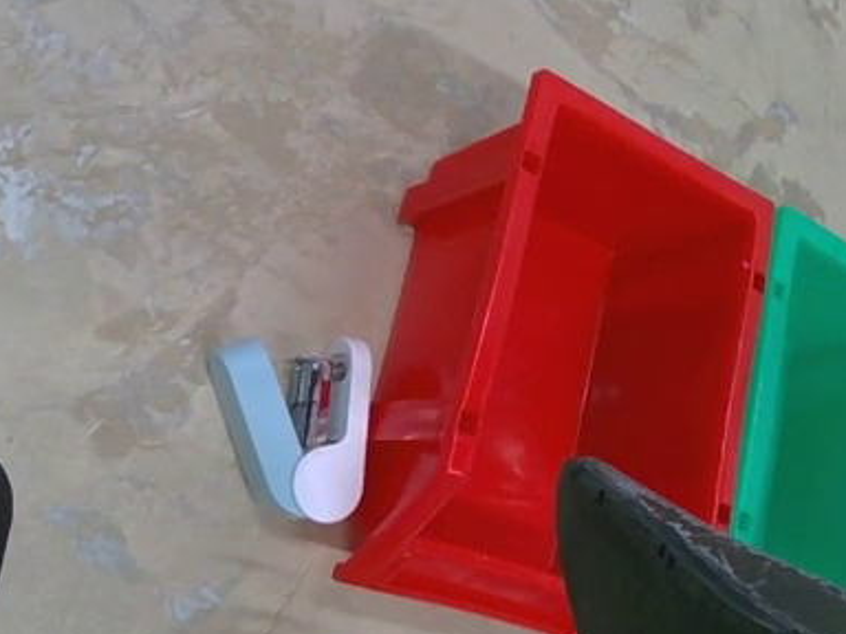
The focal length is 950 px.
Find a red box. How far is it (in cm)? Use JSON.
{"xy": [576, 333], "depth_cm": 41.0}
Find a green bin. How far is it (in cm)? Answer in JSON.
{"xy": [840, 500], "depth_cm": 42.1}
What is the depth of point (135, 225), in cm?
33.0
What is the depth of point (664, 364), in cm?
37.5
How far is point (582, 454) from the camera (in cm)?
40.0
